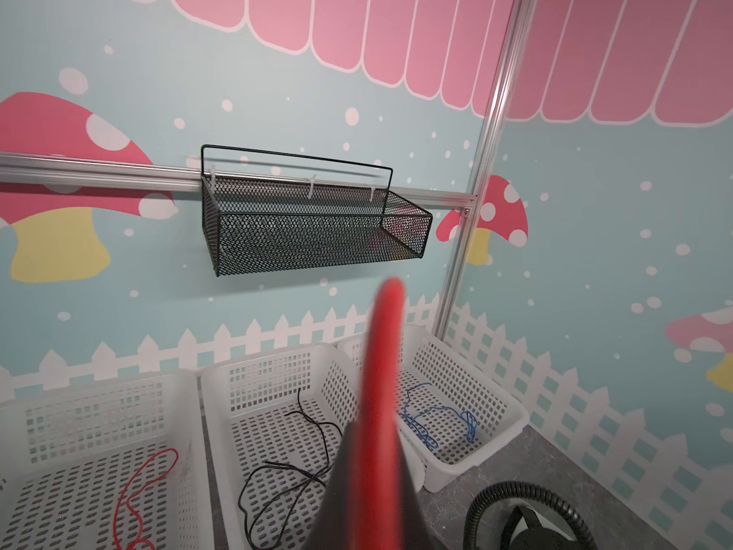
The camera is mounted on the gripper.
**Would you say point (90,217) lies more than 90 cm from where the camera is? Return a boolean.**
false

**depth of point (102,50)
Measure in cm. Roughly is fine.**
approx. 39 cm

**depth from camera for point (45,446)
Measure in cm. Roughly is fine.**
approx. 46 cm

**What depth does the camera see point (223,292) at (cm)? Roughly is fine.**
approx. 59 cm

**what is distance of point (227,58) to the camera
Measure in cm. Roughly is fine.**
approx. 46 cm

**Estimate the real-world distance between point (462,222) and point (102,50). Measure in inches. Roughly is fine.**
approx. 31 in

